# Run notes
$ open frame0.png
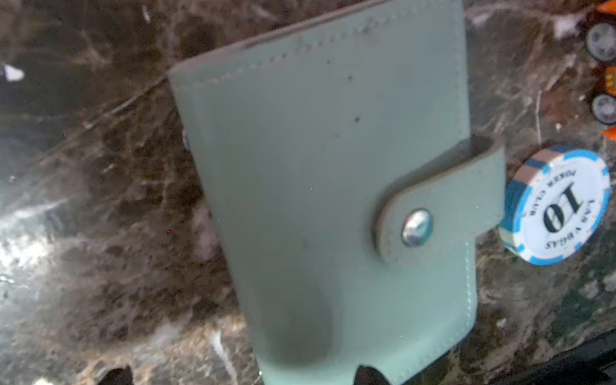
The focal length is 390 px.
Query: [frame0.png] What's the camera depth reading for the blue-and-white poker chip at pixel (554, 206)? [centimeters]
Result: 15.0cm
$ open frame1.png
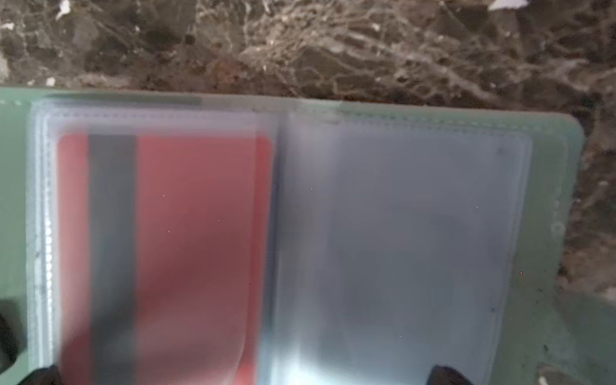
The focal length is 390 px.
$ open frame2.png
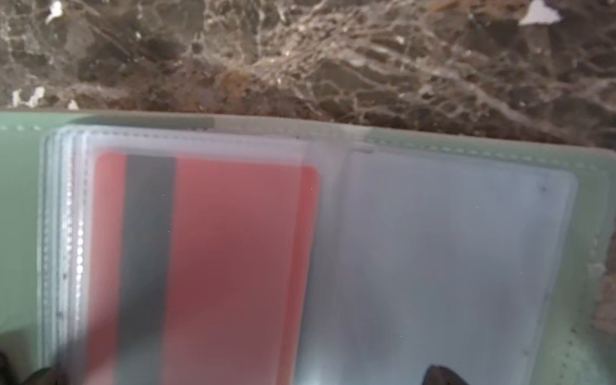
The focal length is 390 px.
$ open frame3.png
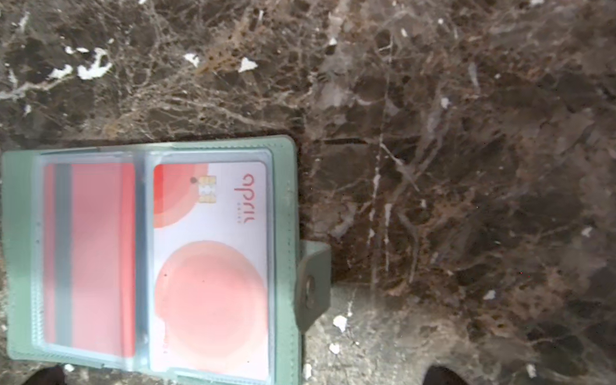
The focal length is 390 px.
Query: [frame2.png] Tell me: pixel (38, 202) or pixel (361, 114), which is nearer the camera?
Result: pixel (38, 202)
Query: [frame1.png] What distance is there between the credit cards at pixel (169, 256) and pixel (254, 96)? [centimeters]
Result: 5.1cm
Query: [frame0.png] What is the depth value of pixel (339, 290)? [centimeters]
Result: 10.5cm
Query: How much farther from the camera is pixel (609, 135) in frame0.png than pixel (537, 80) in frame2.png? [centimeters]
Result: 3.8cm
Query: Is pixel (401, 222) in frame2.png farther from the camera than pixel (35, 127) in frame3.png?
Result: no
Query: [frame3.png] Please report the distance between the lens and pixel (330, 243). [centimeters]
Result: 17.1cm
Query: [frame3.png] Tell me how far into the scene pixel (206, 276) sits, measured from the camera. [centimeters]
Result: 17.2cm
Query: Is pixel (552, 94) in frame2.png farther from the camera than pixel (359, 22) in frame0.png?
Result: yes
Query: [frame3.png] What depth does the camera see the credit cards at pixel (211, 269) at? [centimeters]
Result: 17.2cm
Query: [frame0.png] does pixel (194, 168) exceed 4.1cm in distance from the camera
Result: yes
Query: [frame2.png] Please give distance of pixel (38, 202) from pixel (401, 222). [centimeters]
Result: 8.7cm
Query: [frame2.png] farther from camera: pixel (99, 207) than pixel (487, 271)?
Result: no
